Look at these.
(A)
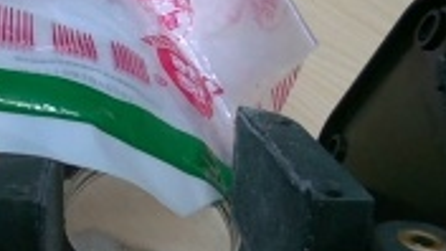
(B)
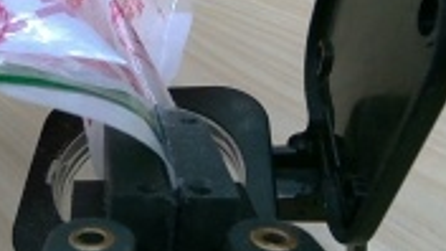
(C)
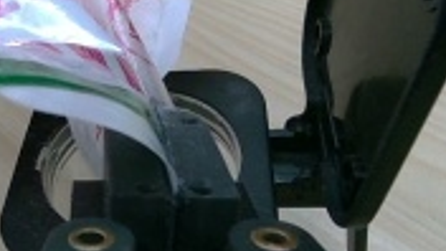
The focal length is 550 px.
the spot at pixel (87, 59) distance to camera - 8.7 cm
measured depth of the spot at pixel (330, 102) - 15.1 cm
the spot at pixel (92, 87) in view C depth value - 8.6 cm
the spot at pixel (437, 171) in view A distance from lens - 12.9 cm
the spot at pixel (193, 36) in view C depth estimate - 33.0 cm
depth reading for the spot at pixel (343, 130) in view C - 13.8 cm
